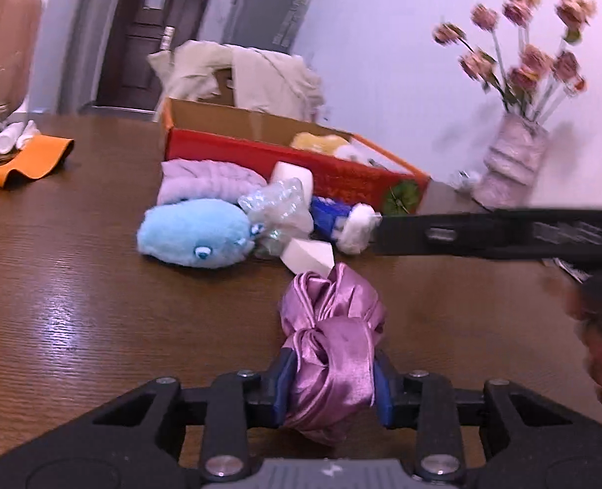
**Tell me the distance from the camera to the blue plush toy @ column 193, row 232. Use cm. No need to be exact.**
24

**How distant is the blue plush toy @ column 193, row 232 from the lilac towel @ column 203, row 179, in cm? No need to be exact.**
8

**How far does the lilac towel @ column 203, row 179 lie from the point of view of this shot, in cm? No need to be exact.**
31

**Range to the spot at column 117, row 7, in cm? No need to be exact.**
343

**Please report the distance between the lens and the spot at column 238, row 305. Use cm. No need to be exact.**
24

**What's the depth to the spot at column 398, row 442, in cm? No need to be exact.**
17

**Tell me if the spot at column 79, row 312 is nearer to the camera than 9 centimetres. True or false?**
False.

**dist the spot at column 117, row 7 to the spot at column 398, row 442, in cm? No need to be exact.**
504

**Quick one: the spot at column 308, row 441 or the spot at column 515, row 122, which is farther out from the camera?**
spot at column 515, row 122

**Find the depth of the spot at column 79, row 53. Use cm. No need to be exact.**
299

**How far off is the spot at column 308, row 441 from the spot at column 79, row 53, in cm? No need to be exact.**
424

